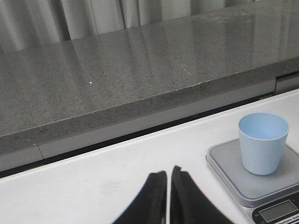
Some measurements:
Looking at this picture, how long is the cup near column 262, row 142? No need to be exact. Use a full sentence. The actual length of the cup near column 262, row 142 is close to 10 centimeters.
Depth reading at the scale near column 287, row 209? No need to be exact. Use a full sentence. The camera is separated from the scale near column 287, row 209 by 42 centimeters.
